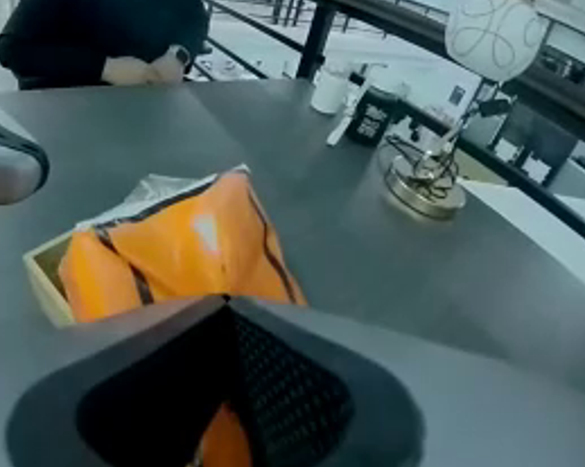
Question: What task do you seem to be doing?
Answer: Handling an orange package at a wooden box

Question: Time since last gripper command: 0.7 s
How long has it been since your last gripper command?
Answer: 0.7 seconds

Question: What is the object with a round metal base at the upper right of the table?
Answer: A table lamp

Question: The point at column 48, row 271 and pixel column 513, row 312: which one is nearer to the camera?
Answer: the point at column 48, row 271

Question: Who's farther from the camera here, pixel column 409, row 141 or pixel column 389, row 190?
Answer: pixel column 409, row 141

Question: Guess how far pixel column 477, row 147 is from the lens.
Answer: 76.7 cm

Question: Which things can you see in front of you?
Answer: I can see a dark table, an orange package in a wooden box, a lamp, a white cup, a black container and a person wearing a watch.

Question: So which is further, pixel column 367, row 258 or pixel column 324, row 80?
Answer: pixel column 324, row 80

